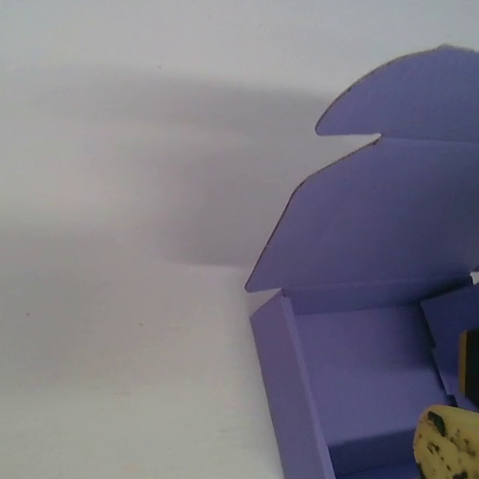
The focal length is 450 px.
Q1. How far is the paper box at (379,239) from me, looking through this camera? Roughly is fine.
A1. Approx. 22 cm.

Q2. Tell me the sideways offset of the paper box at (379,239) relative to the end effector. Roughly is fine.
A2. 9 cm right.

